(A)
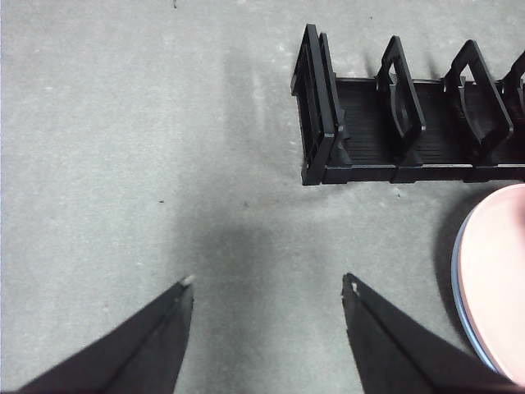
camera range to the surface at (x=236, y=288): 0.301m
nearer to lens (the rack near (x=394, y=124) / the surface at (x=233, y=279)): the surface at (x=233, y=279)
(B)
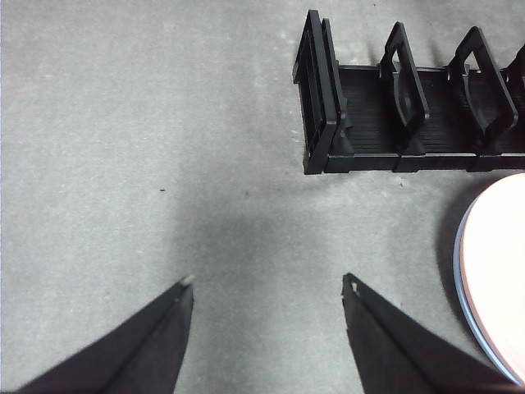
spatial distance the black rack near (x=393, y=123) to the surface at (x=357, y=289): 0.296m
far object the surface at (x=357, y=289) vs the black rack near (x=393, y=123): the black rack near (x=393, y=123)
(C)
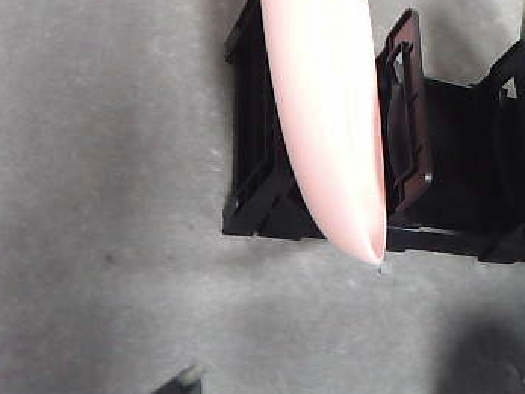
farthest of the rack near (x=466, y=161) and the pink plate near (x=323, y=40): the rack
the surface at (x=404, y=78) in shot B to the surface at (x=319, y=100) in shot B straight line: 0.081m
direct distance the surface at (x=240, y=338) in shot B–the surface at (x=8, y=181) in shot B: 0.232m
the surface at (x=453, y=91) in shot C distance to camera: 0.438m
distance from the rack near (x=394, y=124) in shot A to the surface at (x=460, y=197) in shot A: 0.096m
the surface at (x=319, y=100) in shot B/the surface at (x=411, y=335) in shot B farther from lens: the surface at (x=319, y=100) in shot B
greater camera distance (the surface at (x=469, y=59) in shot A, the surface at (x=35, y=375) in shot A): the surface at (x=469, y=59) in shot A
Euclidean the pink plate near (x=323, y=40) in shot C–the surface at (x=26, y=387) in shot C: 0.196m
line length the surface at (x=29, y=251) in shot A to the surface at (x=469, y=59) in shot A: 0.418m
